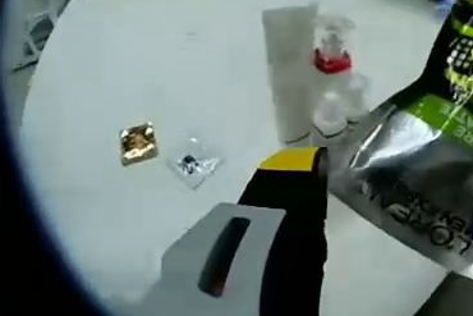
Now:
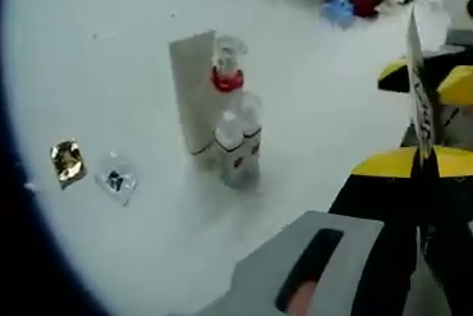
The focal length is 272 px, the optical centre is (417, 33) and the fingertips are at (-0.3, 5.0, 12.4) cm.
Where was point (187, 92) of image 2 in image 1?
[282, 67]
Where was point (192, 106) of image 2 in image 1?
[287, 89]
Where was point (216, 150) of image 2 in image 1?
[314, 138]
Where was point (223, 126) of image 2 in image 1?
[323, 107]
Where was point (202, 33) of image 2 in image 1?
[302, 6]
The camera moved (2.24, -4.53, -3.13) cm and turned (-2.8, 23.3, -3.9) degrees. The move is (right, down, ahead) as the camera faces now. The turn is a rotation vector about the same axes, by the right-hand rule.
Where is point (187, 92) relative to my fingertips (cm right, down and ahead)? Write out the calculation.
In image 1: (282, 67)
Lens distortion: too large to triangulate
Depth by eye ≈ 19.0 cm
Right of the camera ≈ -22.6 cm
Down from the camera ≈ 5.9 cm
From the fingertips = (right, down, depth) − fingertips = (-22.6, 5.9, 19.0) − (-0.3, 5.0, 12.4) = (-22.3, 0.9, 6.6) cm
Between the fingers? no
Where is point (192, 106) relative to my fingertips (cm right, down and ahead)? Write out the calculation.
In image 1: (287, 89)
Lens distortion: too large to triangulate
Depth by eye ≈ 20.0 cm
Right of the camera ≈ -23.2 cm
Down from the camera ≈ 7.6 cm
From the fingertips = (right, down, depth) − fingertips = (-23.2, 7.6, 20.0) − (-0.3, 5.0, 12.4) = (-22.9, 2.6, 7.6) cm
Between the fingers? no
